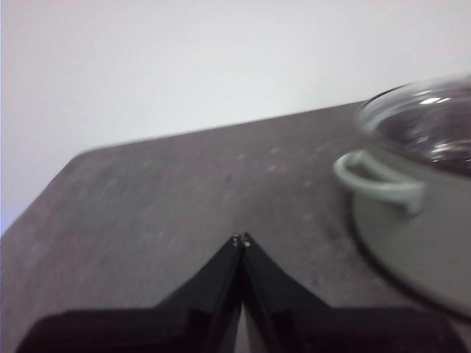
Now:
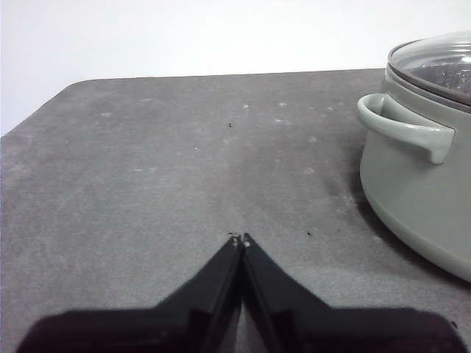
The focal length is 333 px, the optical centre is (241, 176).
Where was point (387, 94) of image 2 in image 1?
[363, 149]
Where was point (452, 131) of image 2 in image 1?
[422, 184]
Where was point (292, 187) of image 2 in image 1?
[293, 235]
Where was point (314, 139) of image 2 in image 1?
[309, 183]
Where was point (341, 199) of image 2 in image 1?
[341, 243]
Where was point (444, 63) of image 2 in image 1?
[413, 107]
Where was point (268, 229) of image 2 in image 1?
hidden
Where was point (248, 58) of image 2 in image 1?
[238, 109]
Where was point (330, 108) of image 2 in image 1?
[320, 149]
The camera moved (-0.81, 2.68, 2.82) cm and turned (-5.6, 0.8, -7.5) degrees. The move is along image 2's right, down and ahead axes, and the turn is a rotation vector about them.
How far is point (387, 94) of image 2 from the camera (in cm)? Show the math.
Match in image 1: (363, 149)
Lens distortion: small
With the camera's turn undone = (363, 149) rotated by (5.6, -0.8, 7.5) degrees = (364, 132)
Shift in y = 132 - 94 = 38 px
Pixels from centre = 132 - 176 = -44 px
Depth = (focal length · move down - pixels from centre · move ahead) / shift = (333 · 2.68 - (-44) · 2.82) / 38 = (892.44 - (-124.08)) / 38 = 1016.52 / 38 = 26.8 cm
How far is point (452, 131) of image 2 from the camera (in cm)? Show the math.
Match in image 1: (422, 184)
Lens distortion: small
With the camera's turn undone = (422, 184) rotated by (5.6, -0.8, 7.5) degrees = (415, 175)
Shift in y = 175 - 131 = 44 px
Pixels from centre = 175 - 176 = -1 px
Depth = (focal length · move down - pixels from centre · move ahead) / shift = (333 · 2.68 - (-1) · 2.82) / 44 = (892.44 - (-2.82)) / 44 = 895.26 / 44 = 20.3 cm
